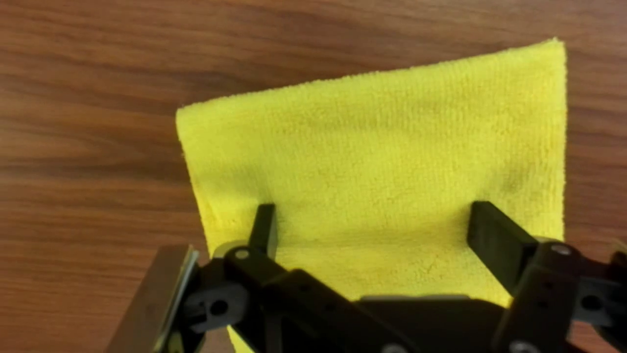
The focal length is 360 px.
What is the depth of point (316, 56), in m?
0.143
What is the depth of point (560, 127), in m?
0.143
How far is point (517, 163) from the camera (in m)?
0.148
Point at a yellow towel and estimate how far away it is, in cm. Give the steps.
Pixel: (373, 150)
Edge pixels: (204, 229), (564, 166)
Span in pixels = √((564 - 204)² + (229 - 166)²) = 365 px
Actual span ≈ 15.3 cm
Distance = focal length · actual span / span in pixels = 360 · 15.3 / 365 = 15.1 cm
